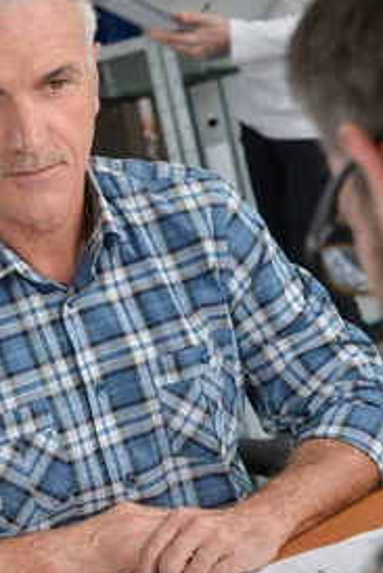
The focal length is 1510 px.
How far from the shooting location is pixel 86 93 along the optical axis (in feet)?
6.31

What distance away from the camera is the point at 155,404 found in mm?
1858

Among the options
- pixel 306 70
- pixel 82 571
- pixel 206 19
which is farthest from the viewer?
pixel 206 19

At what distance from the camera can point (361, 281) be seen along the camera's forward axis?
1.05 metres

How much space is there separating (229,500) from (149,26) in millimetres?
1899

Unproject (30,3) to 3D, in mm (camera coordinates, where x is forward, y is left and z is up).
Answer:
(1874, 199, 350)

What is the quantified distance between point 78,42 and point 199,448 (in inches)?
21.0

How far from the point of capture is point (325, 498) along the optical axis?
5.35 ft

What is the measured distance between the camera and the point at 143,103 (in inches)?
151

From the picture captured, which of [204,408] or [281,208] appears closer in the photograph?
[204,408]

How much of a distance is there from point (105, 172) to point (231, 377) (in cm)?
32

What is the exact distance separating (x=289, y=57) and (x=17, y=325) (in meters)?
0.97

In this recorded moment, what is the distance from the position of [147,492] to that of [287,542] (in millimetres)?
314

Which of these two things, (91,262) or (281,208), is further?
(281,208)

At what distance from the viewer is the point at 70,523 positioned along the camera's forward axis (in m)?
1.76

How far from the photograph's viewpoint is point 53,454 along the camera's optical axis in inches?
71.2

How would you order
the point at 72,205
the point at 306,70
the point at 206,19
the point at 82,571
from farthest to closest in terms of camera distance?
the point at 206,19 → the point at 72,205 → the point at 82,571 → the point at 306,70

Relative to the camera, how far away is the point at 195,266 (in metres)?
1.91

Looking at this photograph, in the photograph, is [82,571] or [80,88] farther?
[80,88]

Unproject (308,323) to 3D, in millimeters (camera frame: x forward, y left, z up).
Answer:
(1917, -148, -46)

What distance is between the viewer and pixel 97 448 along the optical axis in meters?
1.82

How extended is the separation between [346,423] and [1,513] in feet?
1.40

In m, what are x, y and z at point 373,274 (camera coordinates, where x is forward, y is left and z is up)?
(0.93, -0.11, 0.01)
